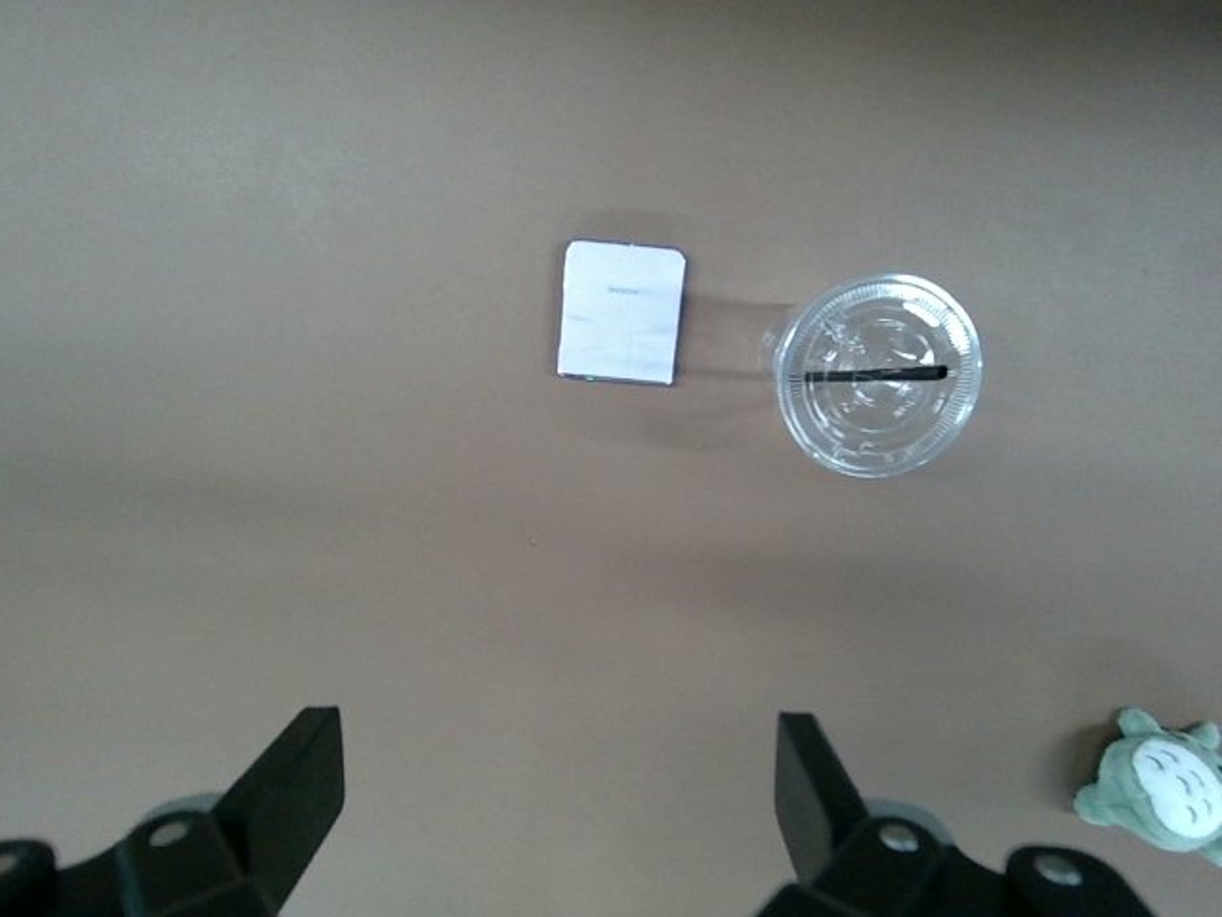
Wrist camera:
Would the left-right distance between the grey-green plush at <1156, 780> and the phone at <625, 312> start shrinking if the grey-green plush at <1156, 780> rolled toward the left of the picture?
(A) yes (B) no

A

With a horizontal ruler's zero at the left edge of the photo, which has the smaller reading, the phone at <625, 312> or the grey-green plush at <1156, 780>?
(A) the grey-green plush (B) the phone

B

